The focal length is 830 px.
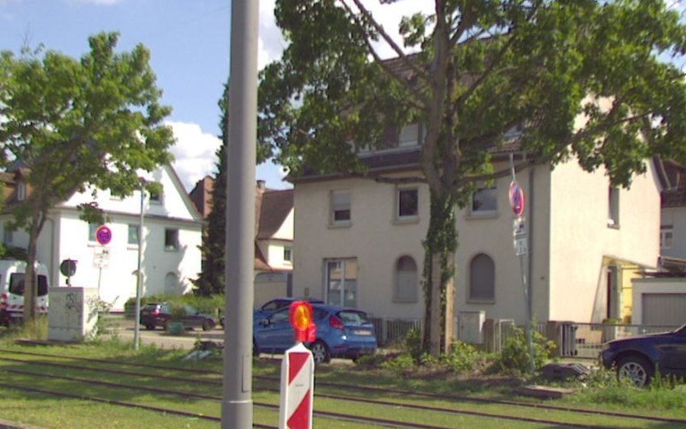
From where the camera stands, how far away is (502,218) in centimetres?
2936

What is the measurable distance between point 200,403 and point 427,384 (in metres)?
4.73

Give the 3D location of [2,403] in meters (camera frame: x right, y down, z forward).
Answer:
(-4.69, 2.53, 11.24)

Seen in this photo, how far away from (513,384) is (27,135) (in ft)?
58.9

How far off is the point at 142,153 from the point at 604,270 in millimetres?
17702

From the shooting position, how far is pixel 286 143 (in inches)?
775

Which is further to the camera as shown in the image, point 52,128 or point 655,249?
point 655,249

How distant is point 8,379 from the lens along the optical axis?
1525cm

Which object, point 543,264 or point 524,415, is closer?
point 524,415

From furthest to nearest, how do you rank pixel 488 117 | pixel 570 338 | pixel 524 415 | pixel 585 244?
pixel 585 244 → pixel 570 338 → pixel 488 117 → pixel 524 415

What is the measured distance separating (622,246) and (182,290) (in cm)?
3097

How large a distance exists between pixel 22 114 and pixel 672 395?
21058 mm

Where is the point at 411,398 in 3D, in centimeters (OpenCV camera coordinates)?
(111, 286, 1318)

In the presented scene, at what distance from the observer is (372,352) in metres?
19.7

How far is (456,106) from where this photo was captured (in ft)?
59.6

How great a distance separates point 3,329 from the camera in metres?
28.8

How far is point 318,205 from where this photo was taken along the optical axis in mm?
35084

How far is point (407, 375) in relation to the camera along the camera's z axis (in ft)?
53.5

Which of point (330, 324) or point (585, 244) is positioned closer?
point (330, 324)

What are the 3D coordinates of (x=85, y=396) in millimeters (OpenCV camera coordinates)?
(-3994, 2743, 12721)

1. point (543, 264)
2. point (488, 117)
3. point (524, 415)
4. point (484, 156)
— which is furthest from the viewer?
point (543, 264)

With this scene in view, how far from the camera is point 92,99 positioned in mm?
27917

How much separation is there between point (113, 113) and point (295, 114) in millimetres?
9344
